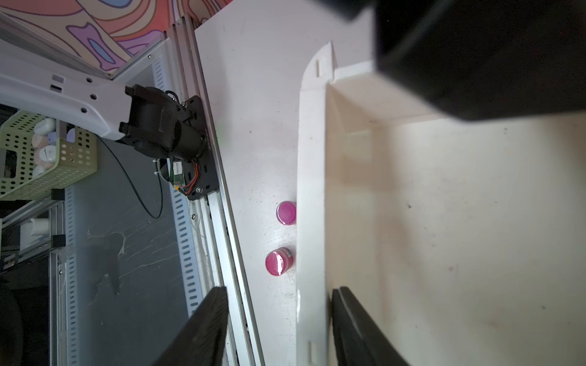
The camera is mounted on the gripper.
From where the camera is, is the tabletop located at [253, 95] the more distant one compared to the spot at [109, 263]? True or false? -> False
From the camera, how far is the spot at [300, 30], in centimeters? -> Around 37.6 centimeters
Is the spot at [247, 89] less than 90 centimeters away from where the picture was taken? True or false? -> True
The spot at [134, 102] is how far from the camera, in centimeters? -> Around 29.1 centimeters
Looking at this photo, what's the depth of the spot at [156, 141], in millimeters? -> Around 311 millimeters
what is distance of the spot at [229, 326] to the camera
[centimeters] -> Around 35.2 centimeters
